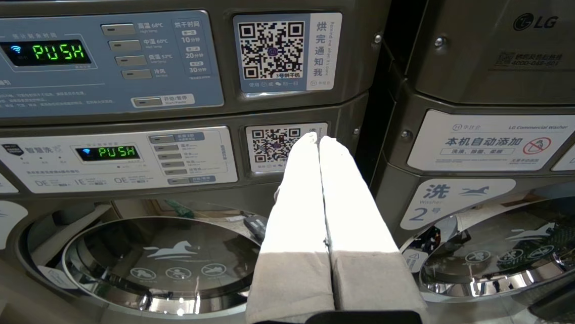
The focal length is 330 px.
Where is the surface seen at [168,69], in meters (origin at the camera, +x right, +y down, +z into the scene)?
(-0.115, -0.089, 0.321)

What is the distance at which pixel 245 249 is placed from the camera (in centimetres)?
64.7

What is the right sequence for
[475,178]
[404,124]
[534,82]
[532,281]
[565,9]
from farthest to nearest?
[532,281] > [475,178] > [404,124] > [534,82] > [565,9]

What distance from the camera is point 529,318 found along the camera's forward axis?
3.799ft

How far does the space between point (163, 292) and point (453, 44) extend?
753mm

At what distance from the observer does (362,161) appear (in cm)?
57.4

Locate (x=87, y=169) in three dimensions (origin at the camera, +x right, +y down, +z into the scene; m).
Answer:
(-0.252, 0.009, 0.418)

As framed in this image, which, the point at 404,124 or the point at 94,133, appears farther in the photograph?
the point at 404,124

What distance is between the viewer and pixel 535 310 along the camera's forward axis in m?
1.143

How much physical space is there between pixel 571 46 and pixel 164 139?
436mm

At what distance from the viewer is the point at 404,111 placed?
430mm

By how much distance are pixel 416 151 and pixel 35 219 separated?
57.8 centimetres

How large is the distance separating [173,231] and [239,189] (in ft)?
0.653

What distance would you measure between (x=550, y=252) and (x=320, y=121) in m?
0.710

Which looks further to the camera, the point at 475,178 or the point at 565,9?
the point at 475,178

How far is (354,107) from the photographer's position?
40.3 cm

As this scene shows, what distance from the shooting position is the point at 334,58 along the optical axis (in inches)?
13.29

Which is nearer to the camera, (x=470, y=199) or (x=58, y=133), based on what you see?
(x=58, y=133)

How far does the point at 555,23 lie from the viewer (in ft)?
1.012

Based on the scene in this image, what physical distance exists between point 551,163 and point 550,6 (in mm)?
259

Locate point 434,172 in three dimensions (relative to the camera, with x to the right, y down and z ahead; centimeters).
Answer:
(21.3, 1.5, 47.9)

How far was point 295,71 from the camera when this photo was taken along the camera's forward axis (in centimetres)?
34.4

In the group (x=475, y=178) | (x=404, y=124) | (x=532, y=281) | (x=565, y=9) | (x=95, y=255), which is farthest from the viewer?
(x=532, y=281)
